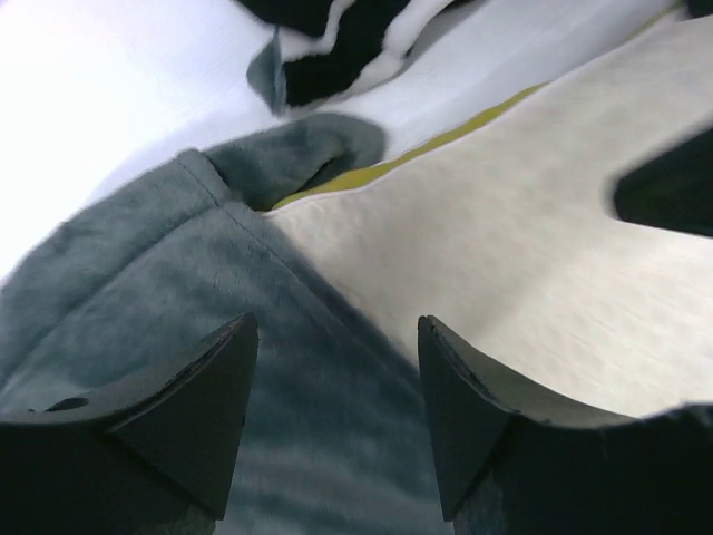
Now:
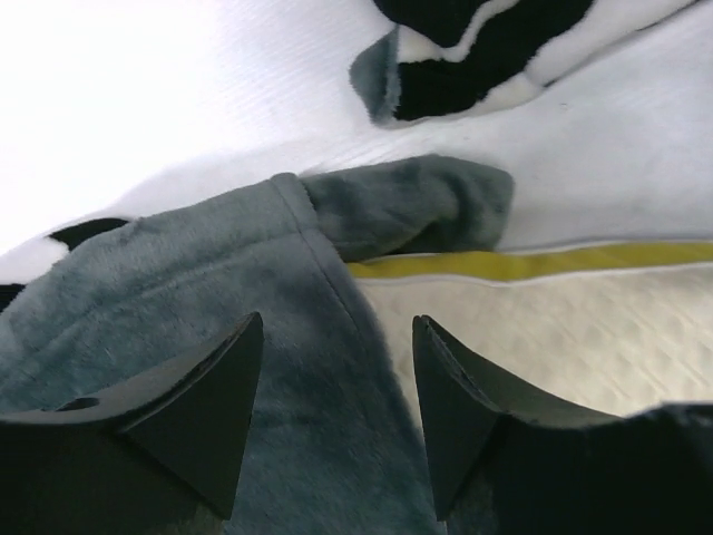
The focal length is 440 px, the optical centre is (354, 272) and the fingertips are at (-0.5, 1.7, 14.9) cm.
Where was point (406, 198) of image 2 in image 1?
[300, 161]
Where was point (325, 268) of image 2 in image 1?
[249, 228]
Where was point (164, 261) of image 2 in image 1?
[110, 258]
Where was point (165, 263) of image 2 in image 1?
[112, 260]
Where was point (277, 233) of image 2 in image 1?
[199, 210]
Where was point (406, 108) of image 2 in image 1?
[295, 97]
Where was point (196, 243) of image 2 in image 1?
[132, 236]
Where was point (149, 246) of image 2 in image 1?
[89, 249]
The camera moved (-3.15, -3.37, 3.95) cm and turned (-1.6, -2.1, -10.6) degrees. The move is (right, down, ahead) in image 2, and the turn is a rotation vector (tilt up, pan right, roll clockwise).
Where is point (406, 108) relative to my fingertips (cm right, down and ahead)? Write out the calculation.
Match in image 1: (295, 97)
Lens distortion: small
Without the rotation = (295, 97) rotated by (1.6, 2.1, 10.6) degrees = (345, 77)
Shift in x = 345 - 406 = -61 px
Pixels from centre = 345 - 354 = -9 px
Depth = (focal length * move right - pixels from centre * move ahead) / shift = (440 * (-3.15) - (-9) * 3.95) / (-61) = (-1386 - (-35.55)) / (-61) = -1350.45 / (-61) = 22.1 cm
Right of the camera = (x - centre x) * depth / focal length = (406 - 354) * 22.1 / 440 = 2.6 cm
Down from the camera = (y - centre y) * depth / focal length = (108 - 272) * 22.1 / 440 = -8.2 cm
Offset = (right, down, depth) - fingertips = (2.6, -8.2, 22.1) - (-0.5, 1.7, 14.9) = (3.1, -9.9, 7.2) cm
Between the fingers? no
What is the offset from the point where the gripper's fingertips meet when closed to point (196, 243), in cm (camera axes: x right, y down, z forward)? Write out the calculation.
Match in image 1: (132, 236)
Lens distortion: small
Without the rotation = (132, 236) rotated by (1.6, 2.1, 10.6) degrees = (162, 186)
Shift in y = 186 - 243 = -57 px
Pixels from centre = 186 - 272 = -86 px
Depth = (focal length * move down - pixels from centre * move ahead) / shift = (440 * (-3.37) - (-86) * 3.95) / (-57) = (-1482.8 - (-339.7)) / (-57) = -1143.1 / (-57) = 20.1 cm
Right of the camera = (x - centre x) * depth / focal length = (196 - 354) * 20.1 / 440 = -7.2 cm
Down from the camera = (y - centre y) * depth / focal length = (243 - 272) * 20.1 / 440 = -1.3 cm
Offset = (right, down, depth) - fingertips = (-7.2, -1.3, 20.1) - (-0.5, 1.7, 14.9) = (-6.7, -3.0, 5.2) cm
Between the fingers? no
